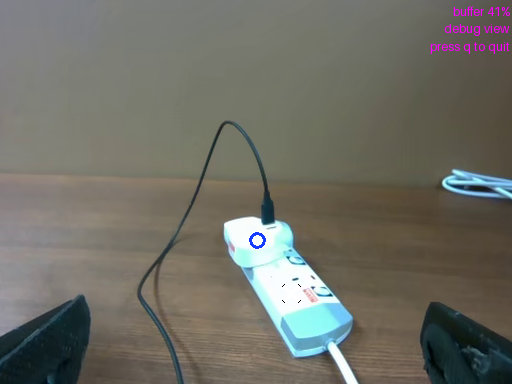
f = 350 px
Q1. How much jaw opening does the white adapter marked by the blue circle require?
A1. 7 cm.

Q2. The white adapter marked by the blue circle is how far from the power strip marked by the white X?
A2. 7 cm.

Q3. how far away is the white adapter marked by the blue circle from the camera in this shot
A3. 37 cm.

